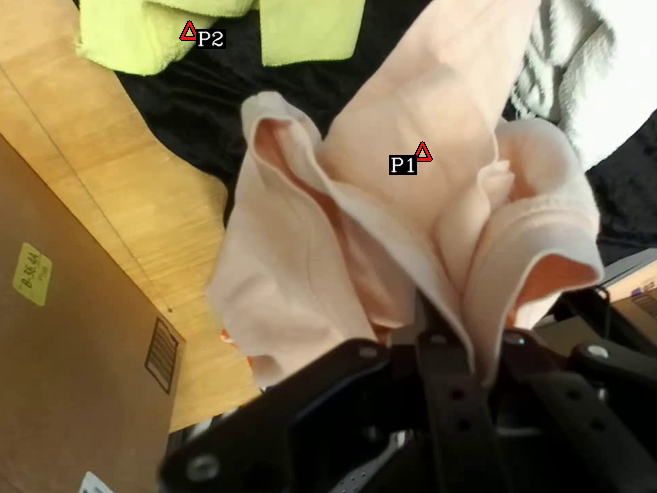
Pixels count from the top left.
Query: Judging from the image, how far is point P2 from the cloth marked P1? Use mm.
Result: 288 millimeters
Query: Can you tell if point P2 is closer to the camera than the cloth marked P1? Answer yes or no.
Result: no
